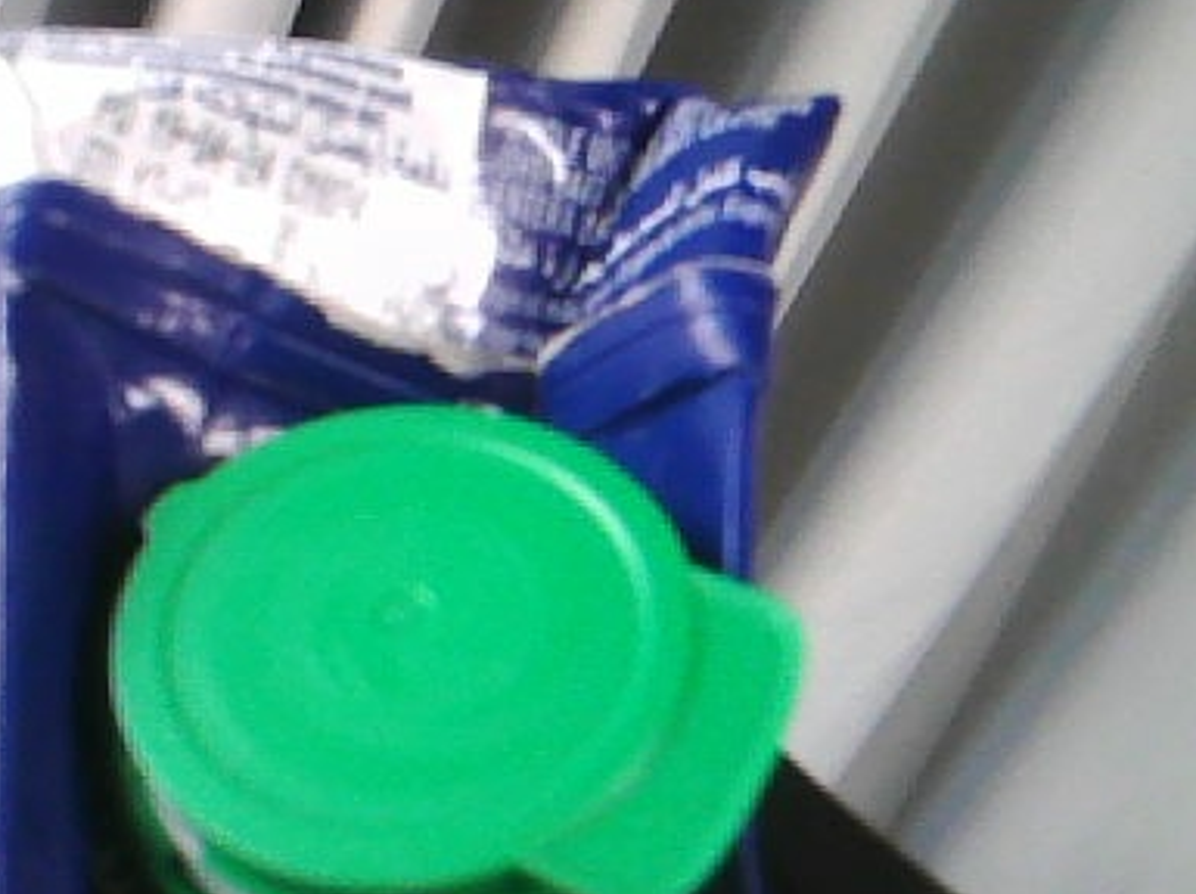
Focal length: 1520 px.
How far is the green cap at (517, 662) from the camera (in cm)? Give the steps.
True size ≈ 3.3 cm
Edge pixels: (121, 723), (794, 620)
Apparent size = √((794 - 121)² + (723 - 620)²) = 681 px
Distance = focal length · true size / apparent size = 1520 · 3.3 / 681 = 7.4 cm
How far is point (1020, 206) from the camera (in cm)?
54.9
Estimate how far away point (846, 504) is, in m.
0.585
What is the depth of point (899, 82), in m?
0.518
